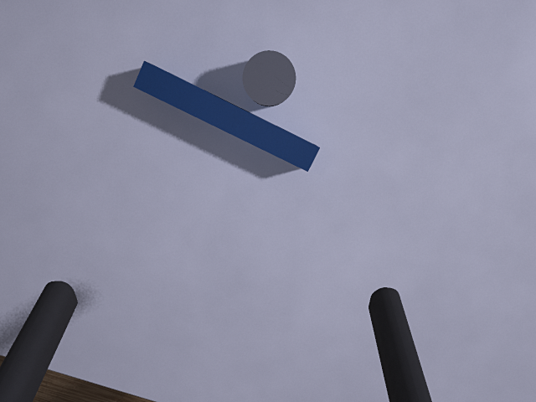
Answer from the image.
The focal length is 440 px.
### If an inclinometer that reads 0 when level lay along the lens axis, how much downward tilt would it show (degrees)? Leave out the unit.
79

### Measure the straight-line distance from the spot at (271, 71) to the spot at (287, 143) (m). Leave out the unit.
0.03

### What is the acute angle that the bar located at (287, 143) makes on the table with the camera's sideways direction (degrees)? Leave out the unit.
26

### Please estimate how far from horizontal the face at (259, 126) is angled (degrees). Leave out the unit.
0

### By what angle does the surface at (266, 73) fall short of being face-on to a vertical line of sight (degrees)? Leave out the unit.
0

